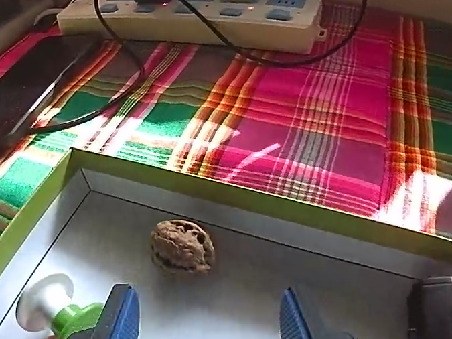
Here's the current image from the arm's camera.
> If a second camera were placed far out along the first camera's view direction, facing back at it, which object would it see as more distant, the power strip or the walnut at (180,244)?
the walnut
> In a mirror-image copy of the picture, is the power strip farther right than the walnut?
no
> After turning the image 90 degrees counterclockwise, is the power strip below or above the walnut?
above
